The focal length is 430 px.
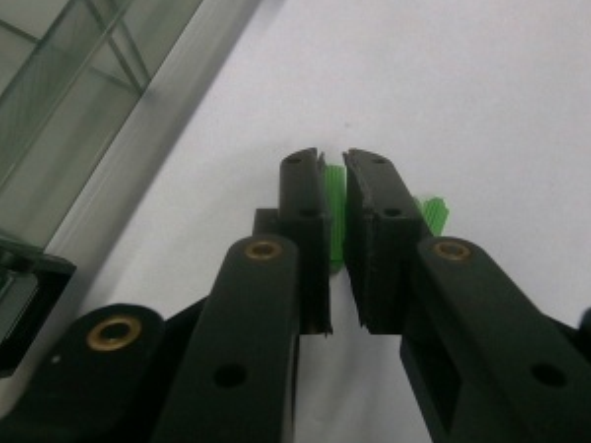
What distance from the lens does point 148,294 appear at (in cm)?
10.2

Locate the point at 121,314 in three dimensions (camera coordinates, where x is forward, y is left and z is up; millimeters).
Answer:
(66, 27, -14)

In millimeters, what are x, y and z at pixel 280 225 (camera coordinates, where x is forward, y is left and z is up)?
(82, 3, -1)

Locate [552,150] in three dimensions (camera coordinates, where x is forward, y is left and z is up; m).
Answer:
(0.118, -0.073, 0.020)

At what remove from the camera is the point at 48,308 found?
9.4 centimetres

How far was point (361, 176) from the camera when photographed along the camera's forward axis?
9.2 cm

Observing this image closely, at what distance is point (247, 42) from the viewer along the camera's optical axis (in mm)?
116

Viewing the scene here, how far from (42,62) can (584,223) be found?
0.131 metres

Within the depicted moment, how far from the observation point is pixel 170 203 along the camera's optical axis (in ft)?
0.350

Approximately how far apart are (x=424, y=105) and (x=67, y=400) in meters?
0.106

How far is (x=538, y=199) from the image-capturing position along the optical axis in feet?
0.378

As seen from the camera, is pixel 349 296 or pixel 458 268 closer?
pixel 458 268

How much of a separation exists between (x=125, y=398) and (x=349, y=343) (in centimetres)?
6.3

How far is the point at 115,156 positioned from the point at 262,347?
7.3 cm

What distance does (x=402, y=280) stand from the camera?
8.3 cm

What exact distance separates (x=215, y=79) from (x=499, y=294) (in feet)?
0.283

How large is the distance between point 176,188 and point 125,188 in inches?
0.49

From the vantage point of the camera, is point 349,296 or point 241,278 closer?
point 241,278

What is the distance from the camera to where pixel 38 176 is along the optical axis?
10.2 centimetres

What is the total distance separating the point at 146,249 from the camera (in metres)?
0.104

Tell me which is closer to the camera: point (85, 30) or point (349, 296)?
point (85, 30)
